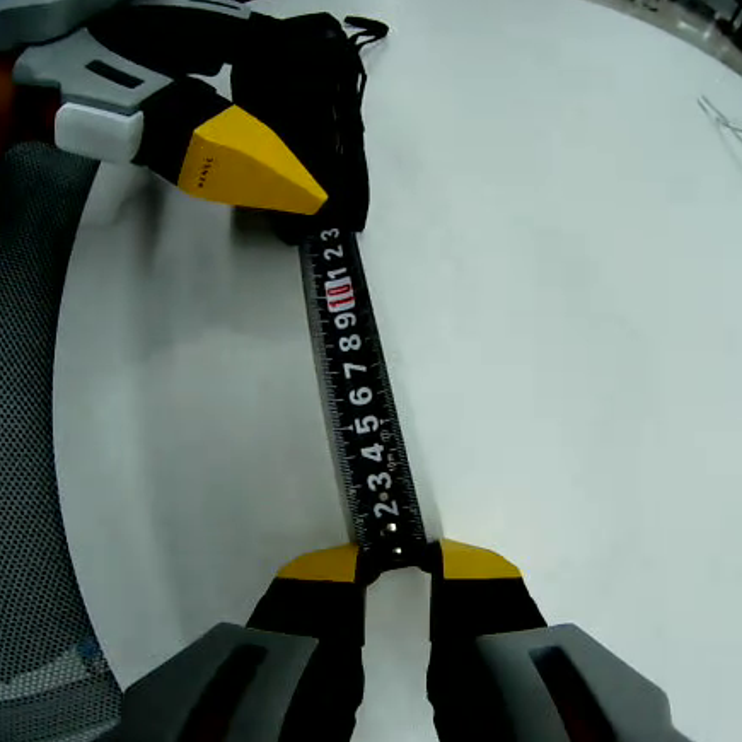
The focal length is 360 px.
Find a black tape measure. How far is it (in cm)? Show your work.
Pixel: (365, 432)
Edge pixels: (326, 407), (390, 392)
Apparent size = √((390 - 326)² + (407 - 392)²) = 66 px
True size ≈ 2.3 cm
Distance from the camera = focal length · true size / apparent size = 360 · 2.3 / 66 = 12.5 cm
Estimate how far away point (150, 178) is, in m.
0.166
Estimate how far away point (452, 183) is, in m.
0.160
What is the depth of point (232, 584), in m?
0.121
